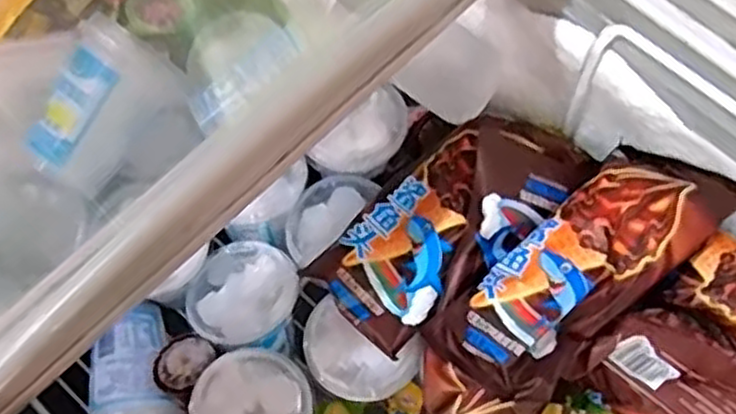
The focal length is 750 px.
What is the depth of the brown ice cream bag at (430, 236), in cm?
53.9
